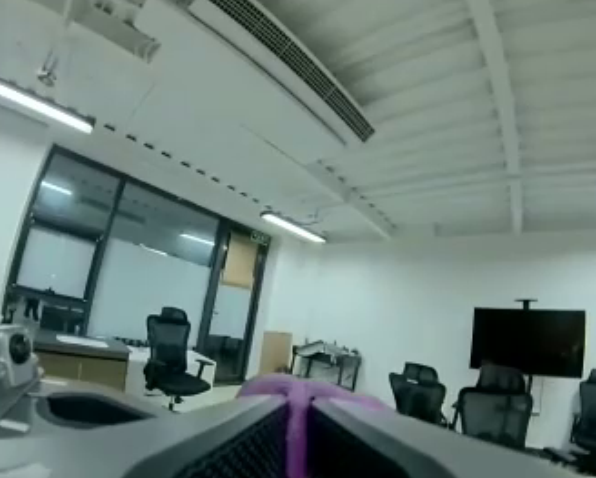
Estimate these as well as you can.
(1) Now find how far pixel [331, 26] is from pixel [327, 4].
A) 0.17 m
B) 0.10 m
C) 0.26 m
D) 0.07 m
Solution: A
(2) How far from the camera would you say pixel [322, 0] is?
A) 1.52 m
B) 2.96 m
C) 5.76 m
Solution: A
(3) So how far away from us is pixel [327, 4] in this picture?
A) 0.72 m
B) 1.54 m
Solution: B
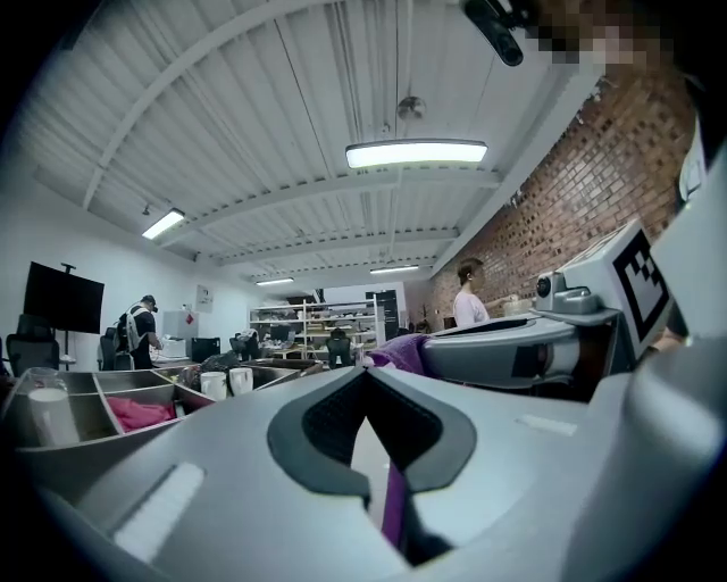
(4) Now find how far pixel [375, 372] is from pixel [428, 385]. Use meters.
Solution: 0.03 m
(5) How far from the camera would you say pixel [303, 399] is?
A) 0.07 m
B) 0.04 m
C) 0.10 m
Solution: A
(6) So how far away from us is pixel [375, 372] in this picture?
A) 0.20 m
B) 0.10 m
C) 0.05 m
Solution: B
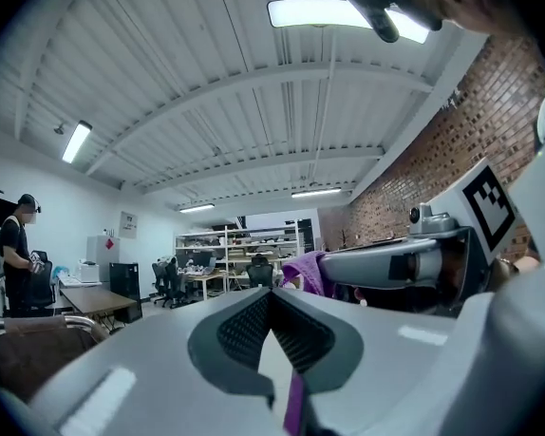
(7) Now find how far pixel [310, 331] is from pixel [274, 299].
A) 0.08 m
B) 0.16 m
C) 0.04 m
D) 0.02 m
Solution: C
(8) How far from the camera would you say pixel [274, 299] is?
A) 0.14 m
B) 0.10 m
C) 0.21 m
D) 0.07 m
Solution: B
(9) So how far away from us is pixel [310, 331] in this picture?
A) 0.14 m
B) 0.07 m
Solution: B
